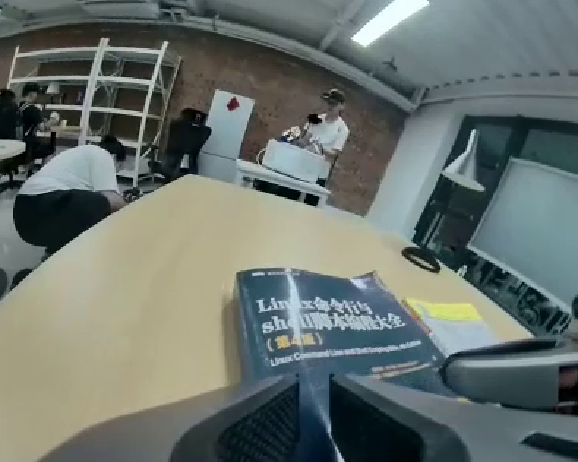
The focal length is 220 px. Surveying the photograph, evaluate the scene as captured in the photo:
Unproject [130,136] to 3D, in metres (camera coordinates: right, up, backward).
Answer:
(-2.495, 1.551, -3.137)

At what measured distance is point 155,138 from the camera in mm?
3168

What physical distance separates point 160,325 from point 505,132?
11.831ft

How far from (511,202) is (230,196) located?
285.7 cm

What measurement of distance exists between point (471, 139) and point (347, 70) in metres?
3.155

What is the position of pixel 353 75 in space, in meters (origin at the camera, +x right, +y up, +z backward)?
(0.903, 2.403, -3.021)

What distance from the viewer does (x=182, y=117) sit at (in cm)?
225.9

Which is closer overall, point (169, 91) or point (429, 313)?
point (429, 313)

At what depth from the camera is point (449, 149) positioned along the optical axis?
8.936 feet

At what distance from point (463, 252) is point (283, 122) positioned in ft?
10.526

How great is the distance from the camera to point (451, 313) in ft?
1.011

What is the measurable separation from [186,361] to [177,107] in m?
4.008

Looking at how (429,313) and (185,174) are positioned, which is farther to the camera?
(185,174)

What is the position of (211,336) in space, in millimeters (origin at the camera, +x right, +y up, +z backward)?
(-71, -91, -179)

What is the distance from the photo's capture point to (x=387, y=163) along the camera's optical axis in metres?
3.848

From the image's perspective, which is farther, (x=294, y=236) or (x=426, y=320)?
(x=294, y=236)

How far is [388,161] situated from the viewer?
385.6cm

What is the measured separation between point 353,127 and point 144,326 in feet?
13.371

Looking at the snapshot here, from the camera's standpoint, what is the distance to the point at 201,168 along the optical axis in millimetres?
2964

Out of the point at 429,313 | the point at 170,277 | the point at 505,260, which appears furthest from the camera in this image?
the point at 505,260

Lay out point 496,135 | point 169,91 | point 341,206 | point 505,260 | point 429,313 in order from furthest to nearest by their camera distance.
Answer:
point 341,206 → point 169,91 → point 496,135 → point 505,260 → point 429,313

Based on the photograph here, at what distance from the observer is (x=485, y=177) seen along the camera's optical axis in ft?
7.235

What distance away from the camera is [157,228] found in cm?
34.3
